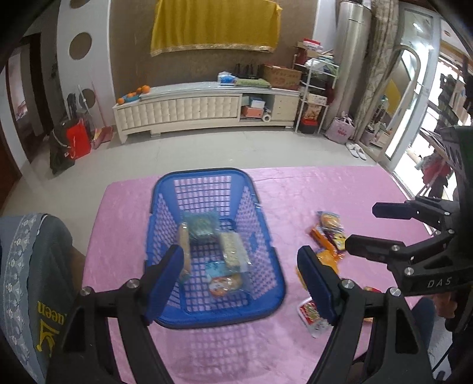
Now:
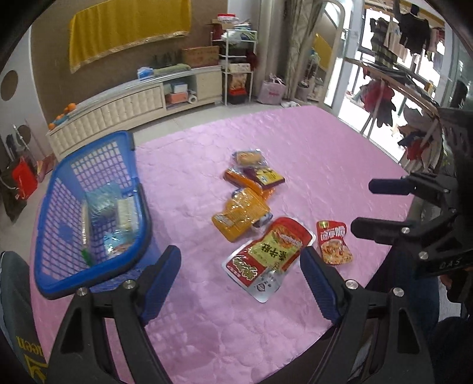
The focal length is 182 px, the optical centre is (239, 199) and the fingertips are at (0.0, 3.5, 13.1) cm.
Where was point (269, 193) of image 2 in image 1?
[340, 257]
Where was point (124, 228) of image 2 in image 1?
[232, 266]
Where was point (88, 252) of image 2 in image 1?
[186, 278]
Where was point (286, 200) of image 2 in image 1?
[349, 265]
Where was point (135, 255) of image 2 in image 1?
[269, 312]
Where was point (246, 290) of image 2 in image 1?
[307, 327]
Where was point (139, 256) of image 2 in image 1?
[272, 312]
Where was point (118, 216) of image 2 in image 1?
[223, 250]
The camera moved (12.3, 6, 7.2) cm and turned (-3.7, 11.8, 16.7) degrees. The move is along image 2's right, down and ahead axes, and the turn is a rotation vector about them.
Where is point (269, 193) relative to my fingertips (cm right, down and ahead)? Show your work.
Match in image 1: (340, 257)
Lens distortion: too large to triangulate
Depth ~ 33.8 cm
Right of the camera = (x - centre x) * depth / focal length = (269 - 239) * 33.8 / 182 = 5.6 cm
Down from the camera = (y - centre y) * depth / focal length = (193 - 199) * 33.8 / 182 = -1.1 cm
Offset = (right, down, depth) - fingertips = (5.6, -1.1, 33.8) - (0.0, 3.5, 13.1) = (5.6, -4.6, 20.7) cm
Would the fingertips close on that exact spot? no
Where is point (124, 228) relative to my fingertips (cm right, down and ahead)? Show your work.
Match in image 1: (232, 266)
Lens distortion: too large to triangulate
Depth ~ 21.8 cm
Right of the camera ~ -16.3 cm
Down from the camera ~ 4.1 cm
Offset = (right, down, depth) - fingertips = (-16.3, 4.1, 21.8) - (0.0, 3.5, 13.1) = (-16.3, 0.6, 8.7) cm
Would the fingertips close on that exact spot? no
